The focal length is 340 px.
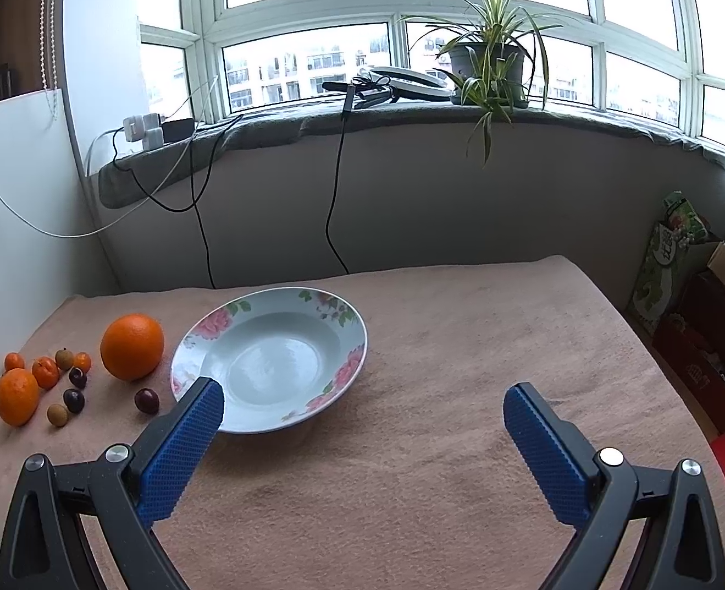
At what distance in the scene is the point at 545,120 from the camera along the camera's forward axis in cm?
43.9

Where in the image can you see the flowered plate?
[329,308]

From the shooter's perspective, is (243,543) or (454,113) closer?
(243,543)

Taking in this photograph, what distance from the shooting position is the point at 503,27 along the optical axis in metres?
0.388

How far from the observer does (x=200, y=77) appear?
0.965m

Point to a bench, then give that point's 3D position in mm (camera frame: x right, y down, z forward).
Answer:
(442,490), at (52, 127, 189)

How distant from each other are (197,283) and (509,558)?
0.620 m

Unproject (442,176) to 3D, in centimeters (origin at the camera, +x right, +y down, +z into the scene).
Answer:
(12.5, -18.5, 49.8)

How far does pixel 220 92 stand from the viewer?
1.042 m

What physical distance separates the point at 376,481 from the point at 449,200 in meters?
0.440

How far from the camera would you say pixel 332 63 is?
1052mm

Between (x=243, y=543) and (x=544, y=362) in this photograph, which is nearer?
(x=243, y=543)

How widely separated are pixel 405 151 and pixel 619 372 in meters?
0.410

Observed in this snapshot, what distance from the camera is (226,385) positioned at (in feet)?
0.926

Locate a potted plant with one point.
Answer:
(488, 58)

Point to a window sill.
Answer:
(414, 118)

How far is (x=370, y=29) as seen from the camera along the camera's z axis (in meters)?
0.965

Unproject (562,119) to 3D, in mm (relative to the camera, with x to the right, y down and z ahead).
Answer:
(335, -289, 437)

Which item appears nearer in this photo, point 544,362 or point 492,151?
point 544,362

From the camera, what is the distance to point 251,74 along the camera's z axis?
3.463 feet

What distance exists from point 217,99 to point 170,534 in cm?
133.1
